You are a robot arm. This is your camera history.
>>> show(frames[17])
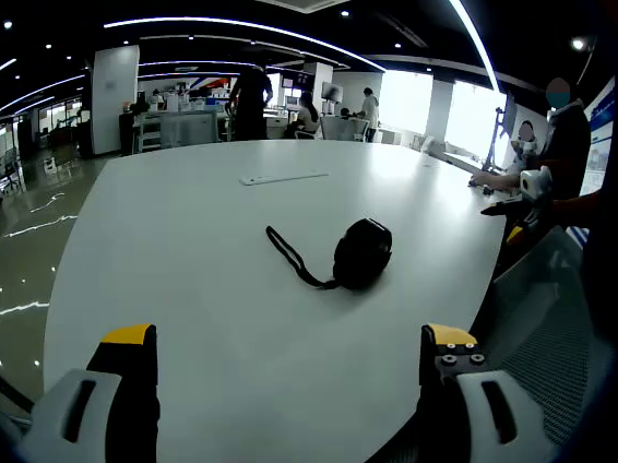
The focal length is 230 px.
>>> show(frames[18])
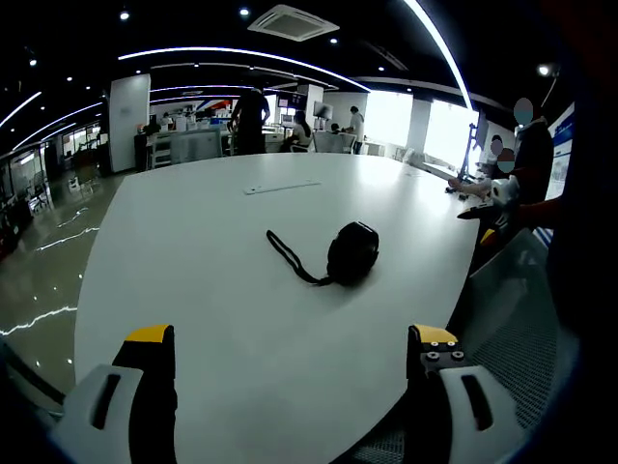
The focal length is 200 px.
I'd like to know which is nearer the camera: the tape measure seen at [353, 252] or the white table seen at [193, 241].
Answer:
The tape measure
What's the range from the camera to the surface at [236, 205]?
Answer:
513 mm
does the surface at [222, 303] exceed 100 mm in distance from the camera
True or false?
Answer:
True
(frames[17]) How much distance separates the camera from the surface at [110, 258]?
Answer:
266 mm
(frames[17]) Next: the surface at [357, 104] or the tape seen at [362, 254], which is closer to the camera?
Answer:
The tape seen at [362, 254]
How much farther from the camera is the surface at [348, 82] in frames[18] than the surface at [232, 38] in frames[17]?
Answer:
1159 mm
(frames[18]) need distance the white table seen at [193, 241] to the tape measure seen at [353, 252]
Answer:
289 mm
